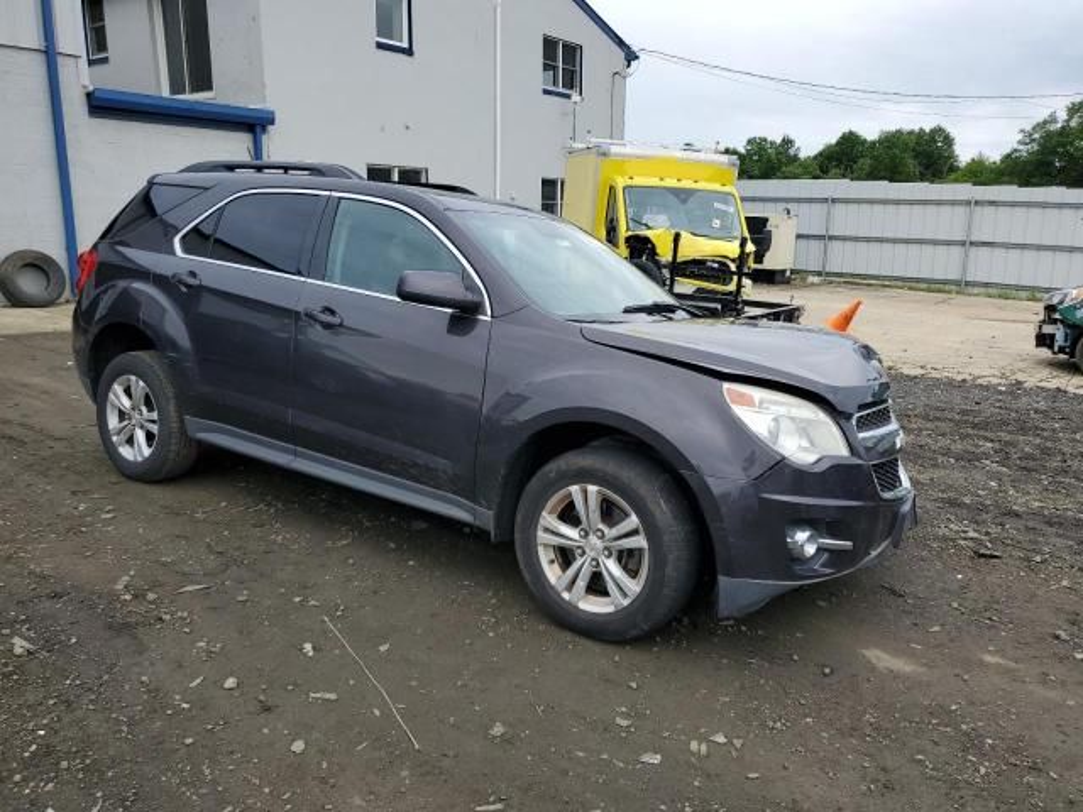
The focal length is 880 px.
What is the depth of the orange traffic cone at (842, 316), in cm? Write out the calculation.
Endpoints: (828, 328), (863, 301)
True size ≈ 30.0 cm
Size in the image = √((863 - 828)² + (328 - 301)²) = 44 px
Distance from the camera = focal length · true size / size in the image = 880 · 30.0 / 44 = 600.0 cm
